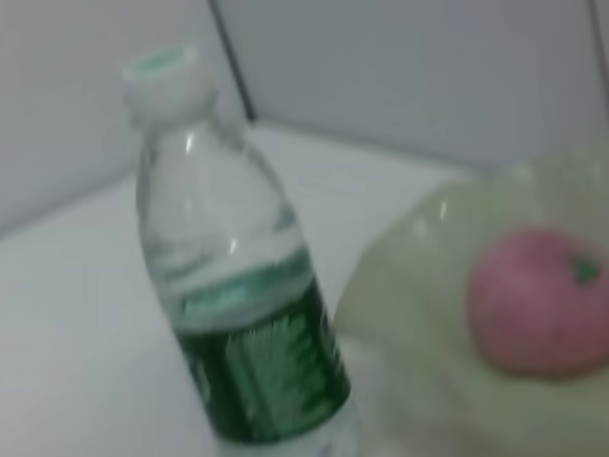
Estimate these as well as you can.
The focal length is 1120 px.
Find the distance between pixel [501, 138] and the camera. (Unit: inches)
roughly 25.1 inches

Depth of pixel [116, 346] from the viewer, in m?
roughly 0.604 meters

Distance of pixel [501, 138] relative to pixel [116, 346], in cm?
roughly 24.2 centimeters

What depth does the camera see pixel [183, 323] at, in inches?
roughly 16.0 inches

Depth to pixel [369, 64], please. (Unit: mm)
roughly 716 millimeters

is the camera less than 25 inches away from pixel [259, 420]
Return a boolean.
true

